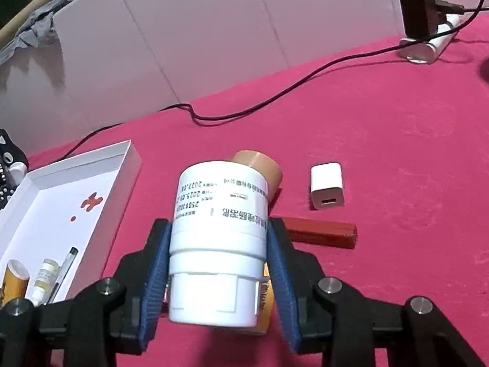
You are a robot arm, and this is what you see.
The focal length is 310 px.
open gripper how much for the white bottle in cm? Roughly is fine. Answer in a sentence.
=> The estimated width of the white bottle is 3 cm.
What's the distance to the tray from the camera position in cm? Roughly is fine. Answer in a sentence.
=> From the viewpoint of this photo, the tray is 36 cm away.
